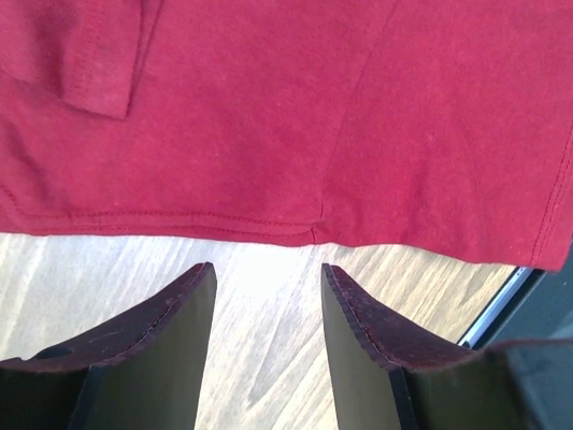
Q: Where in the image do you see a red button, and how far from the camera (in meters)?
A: I can't answer that: there isn't a red button in the photo.
Q: At which pixel can you see the table, and how far away, in meters?
A: (1,273), 0.22 m
Q: Tell me the distance from the camera to the surface at (220,118). Roughly is fine. Tell me briefly.
A: Depth: 0.21 m.
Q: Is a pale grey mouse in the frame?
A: No
